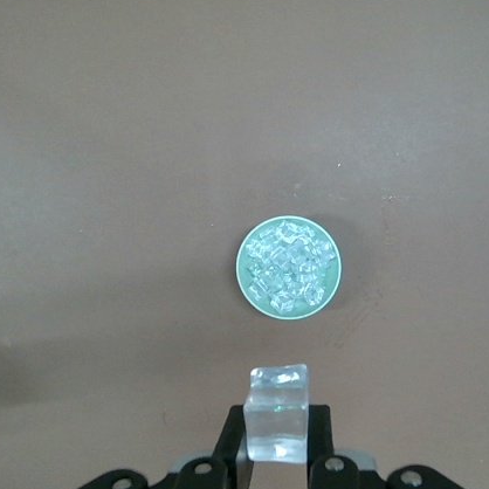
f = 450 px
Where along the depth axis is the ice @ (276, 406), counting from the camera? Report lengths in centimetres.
14.7 cm
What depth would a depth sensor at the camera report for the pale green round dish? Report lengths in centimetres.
59.4 cm
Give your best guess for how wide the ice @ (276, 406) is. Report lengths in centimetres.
2.1 cm
